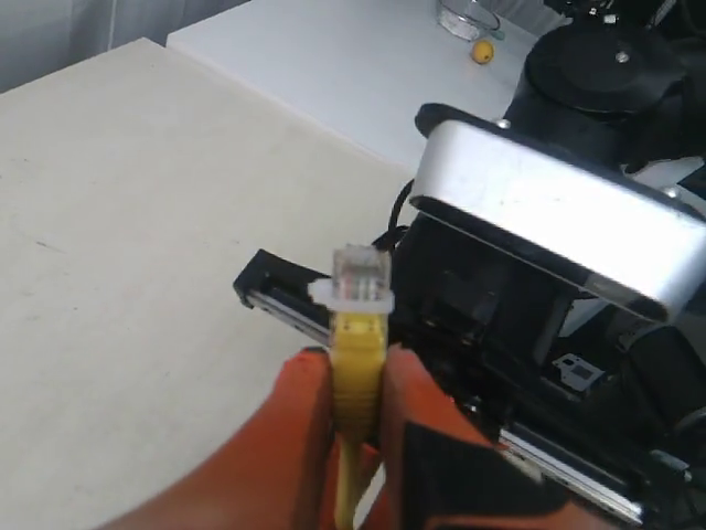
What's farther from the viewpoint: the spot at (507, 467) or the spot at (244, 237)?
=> spot at (244, 237)
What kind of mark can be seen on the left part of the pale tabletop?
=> There is a thin dark scuff or scratch.
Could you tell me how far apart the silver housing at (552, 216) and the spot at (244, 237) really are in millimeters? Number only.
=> 481
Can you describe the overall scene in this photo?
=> Orange-red gripper fingers hold a yellow cable upright, with its clear connector pointing up. Behind it is a pale tabletop, with black and silver robotic machinery on the right. A white surface in the background has a small orange-yellow object and a clear container on it.
